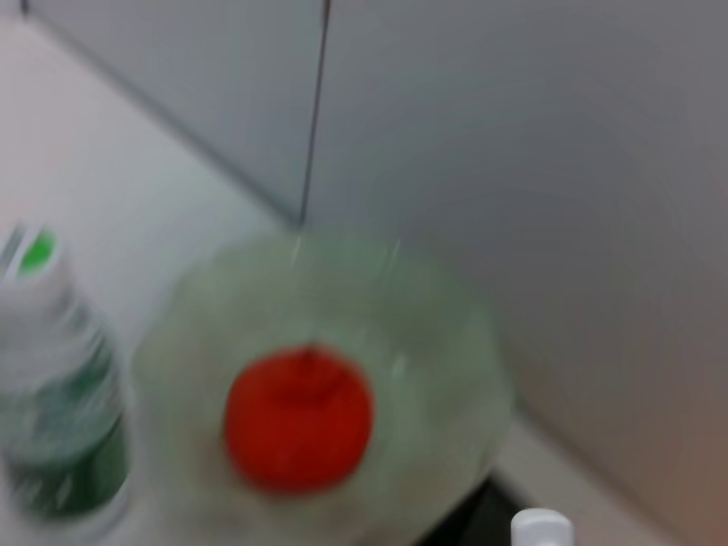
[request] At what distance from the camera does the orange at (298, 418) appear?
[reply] Somewhere near 37.9 centimetres.
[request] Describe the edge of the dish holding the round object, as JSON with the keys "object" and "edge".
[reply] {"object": "dish", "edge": "wavy, scalloped"}
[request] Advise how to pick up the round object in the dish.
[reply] Grip it gently around its sides.
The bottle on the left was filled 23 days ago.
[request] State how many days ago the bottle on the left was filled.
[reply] The bottle on the left was filled 23 days ago.
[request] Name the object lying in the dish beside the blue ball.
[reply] There's no blue ball; the dish holds one red object.
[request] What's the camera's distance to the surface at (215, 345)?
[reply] Roughly 44.2 centimetres.
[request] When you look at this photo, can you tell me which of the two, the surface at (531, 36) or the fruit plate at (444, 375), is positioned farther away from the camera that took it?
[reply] That would be the fruit plate at (444, 375).
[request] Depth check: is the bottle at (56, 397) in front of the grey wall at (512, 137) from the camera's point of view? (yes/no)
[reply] Yes
